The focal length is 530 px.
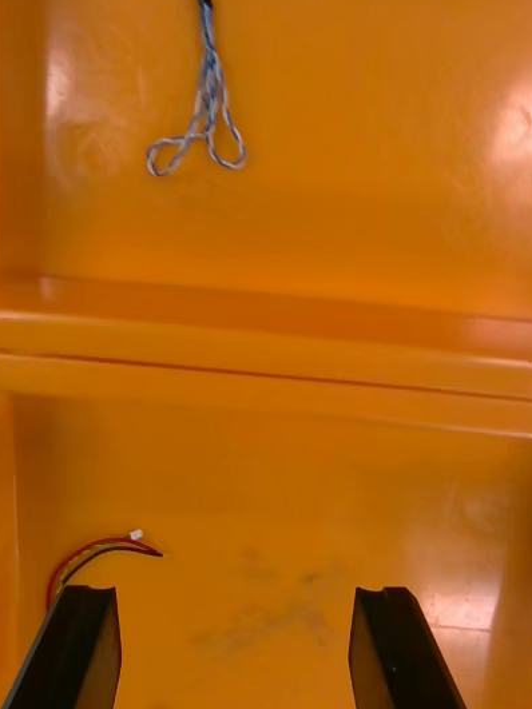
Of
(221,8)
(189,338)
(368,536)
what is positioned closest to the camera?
(189,338)

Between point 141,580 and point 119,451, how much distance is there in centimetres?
7.6

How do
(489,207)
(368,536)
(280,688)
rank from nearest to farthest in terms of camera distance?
1. (489,207)
2. (368,536)
3. (280,688)

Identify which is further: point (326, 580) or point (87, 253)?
point (326, 580)

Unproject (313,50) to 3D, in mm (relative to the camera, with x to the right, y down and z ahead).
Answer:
(20, -130, 222)

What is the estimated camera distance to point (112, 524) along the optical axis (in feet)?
0.906

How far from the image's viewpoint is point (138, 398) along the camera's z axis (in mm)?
193

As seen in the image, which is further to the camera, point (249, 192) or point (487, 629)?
point (487, 629)

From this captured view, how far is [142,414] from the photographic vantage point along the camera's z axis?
26.2 cm

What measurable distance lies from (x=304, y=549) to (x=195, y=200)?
0.186m

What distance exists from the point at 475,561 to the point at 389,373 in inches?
6.13

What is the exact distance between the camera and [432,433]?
10.57 inches

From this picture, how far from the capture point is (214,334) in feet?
0.618

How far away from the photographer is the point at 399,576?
28.8 centimetres

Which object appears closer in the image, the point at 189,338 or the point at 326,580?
the point at 189,338

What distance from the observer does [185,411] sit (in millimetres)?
262

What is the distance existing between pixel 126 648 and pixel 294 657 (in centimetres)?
9.5

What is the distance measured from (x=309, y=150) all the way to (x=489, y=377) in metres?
0.122

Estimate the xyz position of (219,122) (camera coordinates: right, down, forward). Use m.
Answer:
(-0.020, -0.101, 0.226)

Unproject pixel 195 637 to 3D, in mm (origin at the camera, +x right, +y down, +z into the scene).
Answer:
(-39, 159, 295)

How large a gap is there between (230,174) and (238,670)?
270 mm

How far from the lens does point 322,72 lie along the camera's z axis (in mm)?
225

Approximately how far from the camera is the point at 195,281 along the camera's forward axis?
0.806 feet
